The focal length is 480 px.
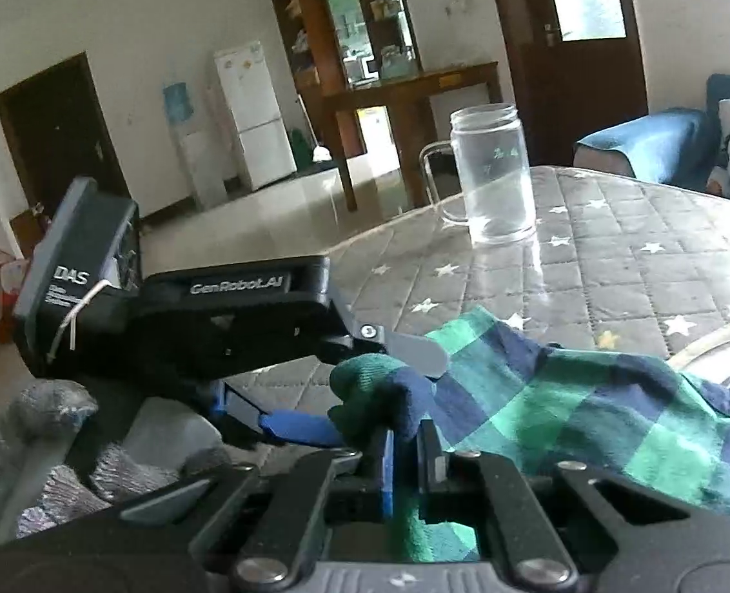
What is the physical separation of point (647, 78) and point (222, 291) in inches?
89.12

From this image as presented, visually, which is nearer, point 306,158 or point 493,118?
point 493,118

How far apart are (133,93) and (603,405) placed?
5244mm

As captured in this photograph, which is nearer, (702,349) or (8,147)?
(702,349)

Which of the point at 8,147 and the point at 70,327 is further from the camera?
the point at 8,147

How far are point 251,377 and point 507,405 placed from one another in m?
0.227

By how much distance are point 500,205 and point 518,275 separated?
97 mm

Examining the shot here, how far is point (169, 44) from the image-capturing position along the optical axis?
4237 mm

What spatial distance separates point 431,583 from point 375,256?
0.513m

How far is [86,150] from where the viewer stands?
4.274 m

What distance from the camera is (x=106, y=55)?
13.111ft

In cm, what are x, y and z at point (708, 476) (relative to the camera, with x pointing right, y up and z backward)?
(15.9, -8.3, -17.1)

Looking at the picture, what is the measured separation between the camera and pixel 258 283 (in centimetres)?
16.4

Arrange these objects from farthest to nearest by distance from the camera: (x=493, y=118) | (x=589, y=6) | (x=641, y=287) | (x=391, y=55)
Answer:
(x=391, y=55)
(x=589, y=6)
(x=493, y=118)
(x=641, y=287)

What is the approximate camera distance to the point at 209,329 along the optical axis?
0.168 m

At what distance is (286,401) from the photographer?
35.9cm

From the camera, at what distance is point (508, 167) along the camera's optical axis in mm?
476

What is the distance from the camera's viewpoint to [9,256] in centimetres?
366.8

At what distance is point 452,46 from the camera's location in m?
2.735

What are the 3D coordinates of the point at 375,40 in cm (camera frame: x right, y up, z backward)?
(5.2, 202.3, -342.5)

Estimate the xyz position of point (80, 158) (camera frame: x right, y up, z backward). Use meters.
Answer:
(-2.992, 1.451, -4.262)

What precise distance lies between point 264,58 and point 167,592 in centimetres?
500.1

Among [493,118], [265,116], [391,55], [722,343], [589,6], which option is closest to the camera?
[722,343]
